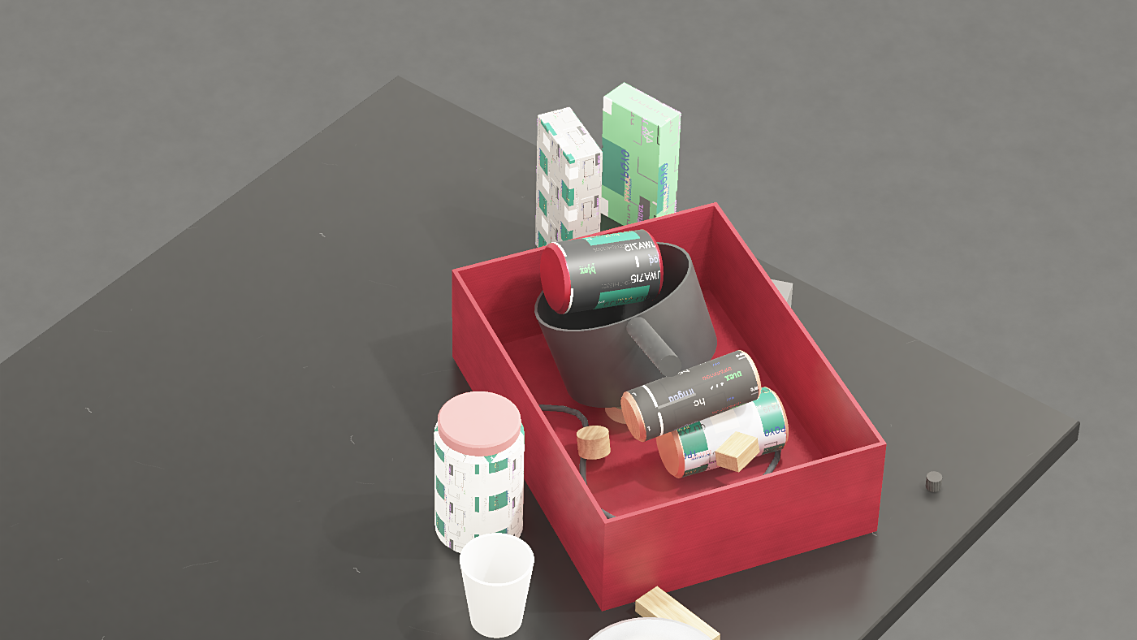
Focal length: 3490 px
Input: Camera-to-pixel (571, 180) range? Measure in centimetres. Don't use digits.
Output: Three hundred sixty-seven centimetres
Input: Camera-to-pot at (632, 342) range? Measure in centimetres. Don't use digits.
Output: Three hundred fifty-two centimetres
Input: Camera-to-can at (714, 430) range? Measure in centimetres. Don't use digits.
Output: Three hundred fifty-one centimetres
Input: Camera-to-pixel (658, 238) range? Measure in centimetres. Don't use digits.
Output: Three hundred sixty-nine centimetres
